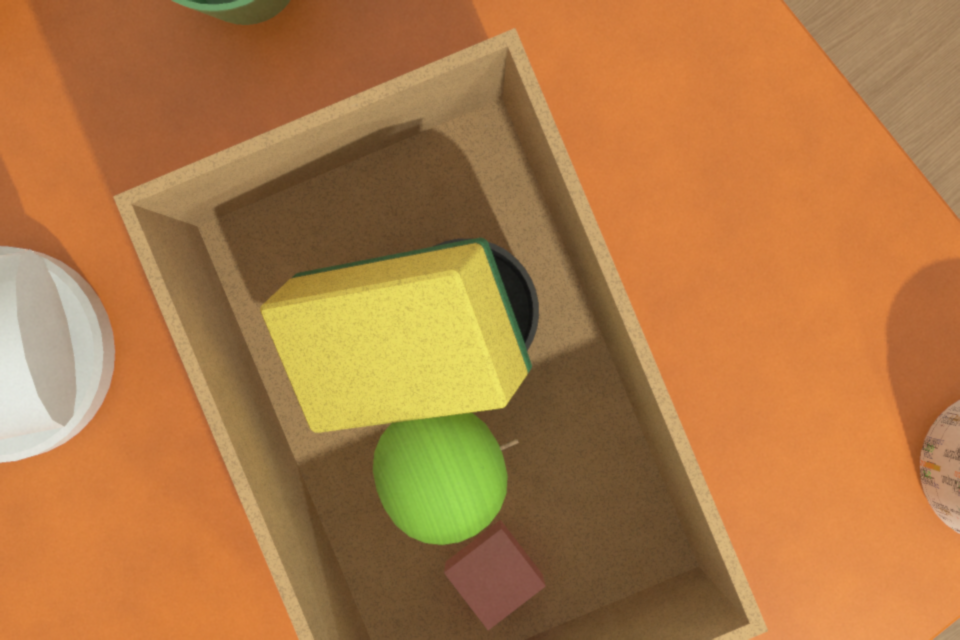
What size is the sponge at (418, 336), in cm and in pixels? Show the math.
True size ≈ 11.9 cm
Edges: (282, 362), (514, 318)
Size in the image = √((514 − 282)² + (362 − 318)²) = 236 px
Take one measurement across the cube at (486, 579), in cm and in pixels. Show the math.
True size ≈ 4.1 cm
Edges: (464, 597), (524, 551)
Size in the image = √((524 − 464)² + (597 − 551)²) = 76 px
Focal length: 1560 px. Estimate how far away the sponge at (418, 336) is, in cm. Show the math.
Depth = focal length × true size / size in the image = 1560 × 11.9 / 236 = 78.7 cm
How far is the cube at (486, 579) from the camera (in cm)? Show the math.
Depth = focal length × true size / size in the image = 1560 × 4.1 / 76 = 84.2 cm
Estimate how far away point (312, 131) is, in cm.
72.3
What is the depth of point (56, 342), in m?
0.799
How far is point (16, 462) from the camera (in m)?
0.884
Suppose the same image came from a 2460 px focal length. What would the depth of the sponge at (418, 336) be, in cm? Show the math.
Depth = focal length × true size / size in the image = 2460 × 11.9 / 236 = 124.0 cm
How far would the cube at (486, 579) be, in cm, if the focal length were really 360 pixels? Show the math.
Depth = focal length × true size / size in the image = 360 × 4.1 / 76 = 19.4 cm
